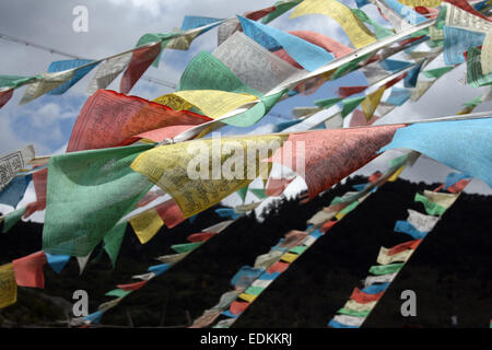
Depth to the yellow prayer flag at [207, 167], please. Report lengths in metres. 1.32
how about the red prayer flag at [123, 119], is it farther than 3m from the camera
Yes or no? no
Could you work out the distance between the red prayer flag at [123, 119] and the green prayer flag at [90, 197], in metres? 0.20
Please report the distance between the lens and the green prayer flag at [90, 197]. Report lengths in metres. 1.32
